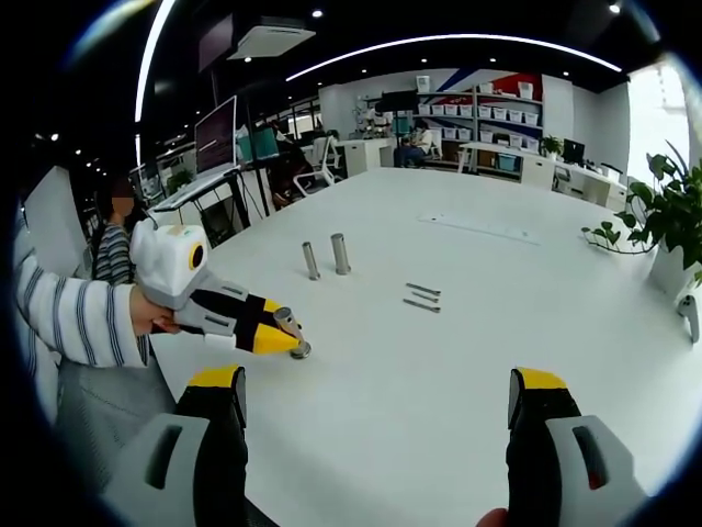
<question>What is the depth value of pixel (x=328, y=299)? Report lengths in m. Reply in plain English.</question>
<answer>Along the camera's viewing axis, pixel (x=328, y=299) is 0.325 meters out.</answer>
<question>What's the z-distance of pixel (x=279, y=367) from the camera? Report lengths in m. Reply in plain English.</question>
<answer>The range from the camera to pixel (x=279, y=367) is 0.233 meters.</answer>
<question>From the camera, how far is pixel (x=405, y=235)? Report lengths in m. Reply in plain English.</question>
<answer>Seen from the camera, pixel (x=405, y=235) lies at a depth of 0.465 meters.</answer>
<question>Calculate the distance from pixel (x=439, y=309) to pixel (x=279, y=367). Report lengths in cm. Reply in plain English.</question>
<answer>The direct distance between pixel (x=439, y=309) and pixel (x=279, y=367) works out to 20.9 centimeters.</answer>
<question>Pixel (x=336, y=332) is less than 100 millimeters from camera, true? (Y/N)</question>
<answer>N</answer>
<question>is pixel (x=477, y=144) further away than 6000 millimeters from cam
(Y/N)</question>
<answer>N</answer>
